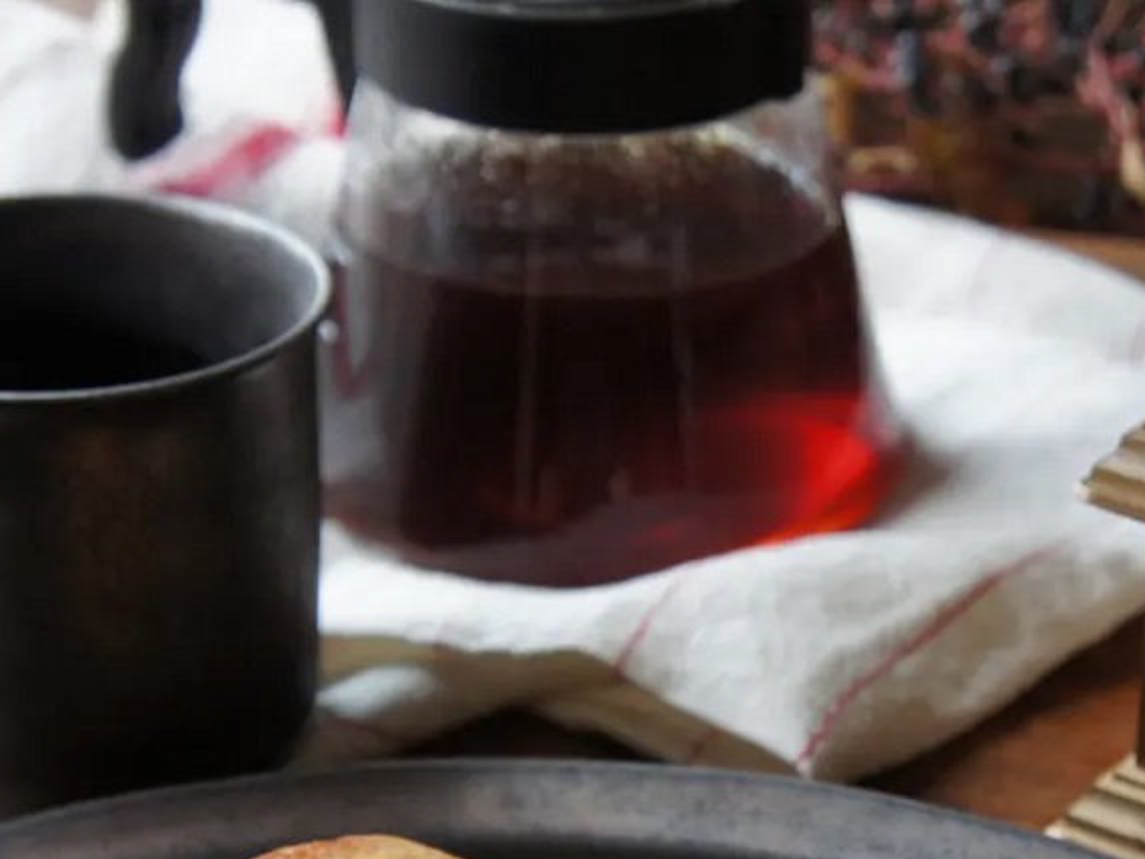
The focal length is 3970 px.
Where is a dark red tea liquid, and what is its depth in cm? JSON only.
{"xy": [608, 390], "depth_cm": 64.0}
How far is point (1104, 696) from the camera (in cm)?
64.5
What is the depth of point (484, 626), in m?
0.638
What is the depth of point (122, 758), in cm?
59.8
